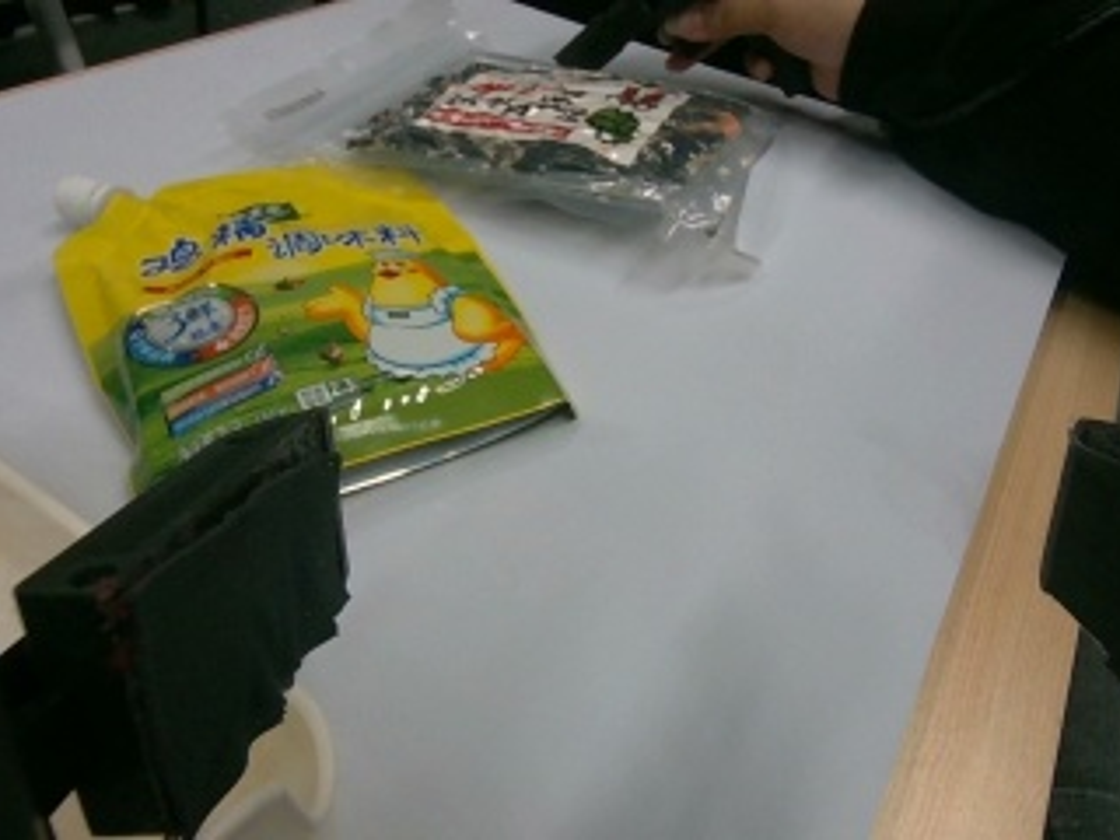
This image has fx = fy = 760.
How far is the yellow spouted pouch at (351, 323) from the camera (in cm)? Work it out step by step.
Real size ~ 14.3 cm
Edge pixels: (89, 357), (513, 303)
Size in pixels = sqrt((513 - 89)**2 + (357 - 303)**2) = 427 px
Depth = focal length * real size / size in pixels = 760 * 14.3 / 427 = 25.5 cm
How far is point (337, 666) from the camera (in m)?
0.196
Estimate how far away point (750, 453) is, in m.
0.267
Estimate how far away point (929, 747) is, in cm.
21.9
